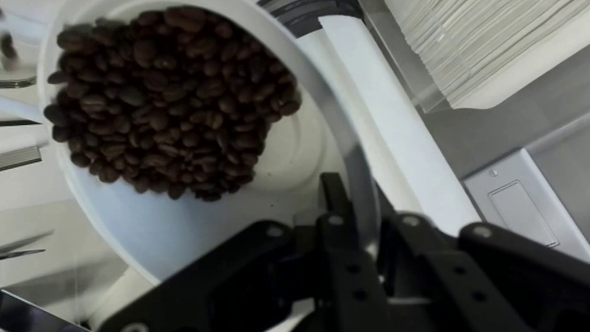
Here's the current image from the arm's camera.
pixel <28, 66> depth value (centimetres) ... 33.8
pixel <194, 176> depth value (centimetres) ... 19.6
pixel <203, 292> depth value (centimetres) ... 9.4
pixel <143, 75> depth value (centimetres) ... 16.6
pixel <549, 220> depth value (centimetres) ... 42.5
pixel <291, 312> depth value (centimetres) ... 12.7
